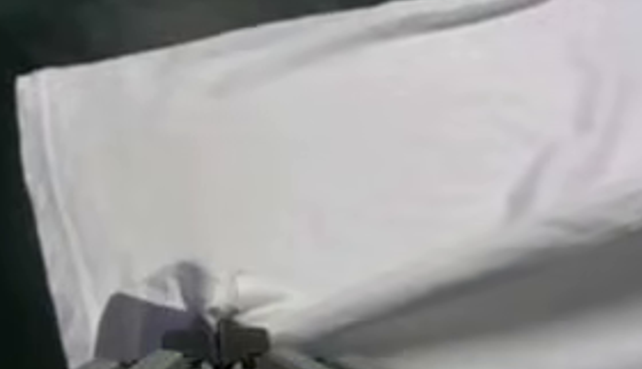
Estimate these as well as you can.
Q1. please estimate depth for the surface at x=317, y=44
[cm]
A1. roughly 48.4cm

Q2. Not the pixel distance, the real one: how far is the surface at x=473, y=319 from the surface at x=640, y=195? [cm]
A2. roughly 7.9cm

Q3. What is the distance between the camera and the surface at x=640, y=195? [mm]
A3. roughly 301mm

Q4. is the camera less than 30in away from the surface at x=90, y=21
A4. yep

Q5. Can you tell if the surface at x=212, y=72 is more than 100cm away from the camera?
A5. nope

